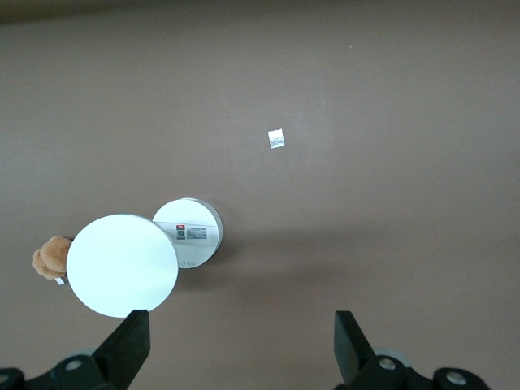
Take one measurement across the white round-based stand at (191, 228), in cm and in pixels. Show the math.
True size ≈ 11.2 cm
Endpoints: (176, 200), (208, 258)
Apparent size = √((208 − 176)² + (258 − 200)²) = 66 px
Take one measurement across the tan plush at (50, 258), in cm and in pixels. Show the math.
True size ≈ 7.3 cm
Endpoints: (47, 277), (54, 236)
Apparent size = √((54 − 47)² + (277 − 236)²) = 42 px
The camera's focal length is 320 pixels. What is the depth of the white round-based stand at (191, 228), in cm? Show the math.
Depth = focal length × true size / apparent size = 320 × 11.2 / 66 = 54.3 cm
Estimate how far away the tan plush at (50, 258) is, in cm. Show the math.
Depth = focal length × true size / apparent size = 320 × 7.3 / 42 = 55.6 cm
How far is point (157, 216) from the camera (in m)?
0.533
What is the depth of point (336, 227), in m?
0.543
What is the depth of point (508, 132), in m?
0.515
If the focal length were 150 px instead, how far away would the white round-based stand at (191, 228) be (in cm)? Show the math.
Depth = focal length × true size / apparent size = 150 × 11.2 / 66 = 25.5 cm
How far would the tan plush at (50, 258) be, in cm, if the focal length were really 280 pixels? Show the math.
Depth = focal length × true size / apparent size = 280 × 7.3 / 42 = 48.7 cm
